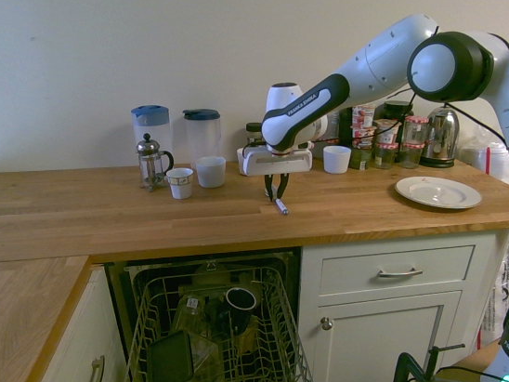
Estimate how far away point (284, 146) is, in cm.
86.8
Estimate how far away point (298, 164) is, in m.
1.075
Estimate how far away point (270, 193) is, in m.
1.115
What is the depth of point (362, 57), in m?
0.714
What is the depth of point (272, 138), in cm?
86.5
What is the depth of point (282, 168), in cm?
107.0
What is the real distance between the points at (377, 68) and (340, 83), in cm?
7.3
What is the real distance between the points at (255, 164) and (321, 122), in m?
0.228
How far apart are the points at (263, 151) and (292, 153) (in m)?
0.082
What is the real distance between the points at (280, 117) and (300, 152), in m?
0.220
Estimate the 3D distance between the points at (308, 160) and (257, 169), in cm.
15.0
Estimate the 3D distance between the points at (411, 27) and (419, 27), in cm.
1.3
